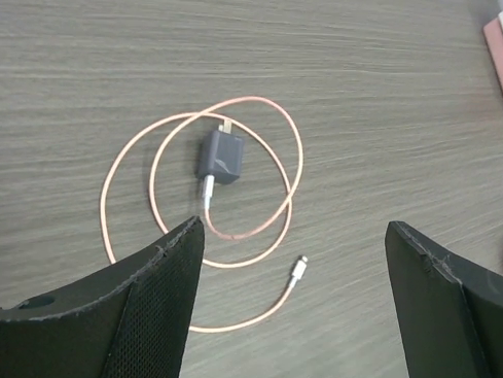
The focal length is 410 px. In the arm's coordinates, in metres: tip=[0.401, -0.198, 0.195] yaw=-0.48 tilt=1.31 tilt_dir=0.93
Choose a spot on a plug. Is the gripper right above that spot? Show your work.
Plug: pixel (221, 159)
Where the gripper would land: (171, 285)
Offset right in the picture ≈ 0.018 m
Offset up in the picture ≈ 0.092 m
Picture right, in the arm's axes = (cos(yaw), sin(yaw)) = (cos(-0.48), sin(-0.48)) = (0.887, -0.462)
Picture up, in the arm's axes = (-sin(yaw), cos(yaw)) = (0.462, 0.887)
Move = offset right · picture right + offset up · picture up = 0.018 · (0.887, -0.462) + 0.092 · (0.462, 0.887) = (0.058, 0.073) m
New position = tip + move = (0.401, -0.198) + (0.058, 0.073) = (0.459, -0.125) m
Length of the move = √(0.058² + 0.073²) = 0.093 m
Lined up (within 0.02 m)? 0.093 ≥ 0.02, so no
